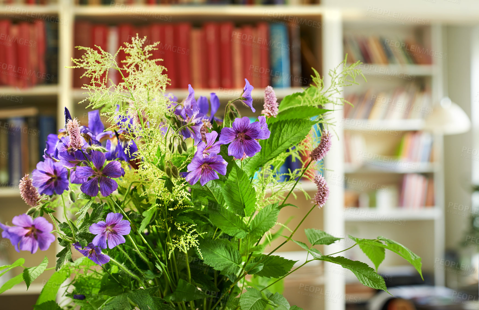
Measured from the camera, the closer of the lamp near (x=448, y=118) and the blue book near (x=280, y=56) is the blue book.
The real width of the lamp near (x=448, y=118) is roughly 0.2 m.
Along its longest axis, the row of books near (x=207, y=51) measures 0.9 m.
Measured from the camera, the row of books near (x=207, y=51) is 1.8 m away.
